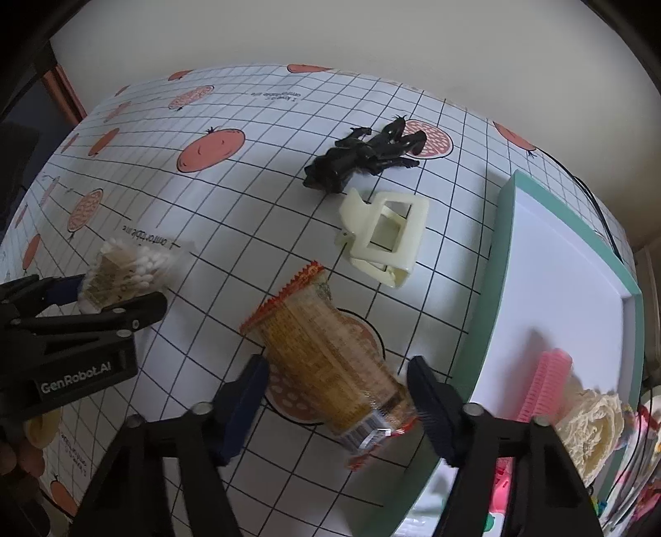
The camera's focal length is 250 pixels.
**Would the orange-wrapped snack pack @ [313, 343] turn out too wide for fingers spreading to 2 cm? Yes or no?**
yes

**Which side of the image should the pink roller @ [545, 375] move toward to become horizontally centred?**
left

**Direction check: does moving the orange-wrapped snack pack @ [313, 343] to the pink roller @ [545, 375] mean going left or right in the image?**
right

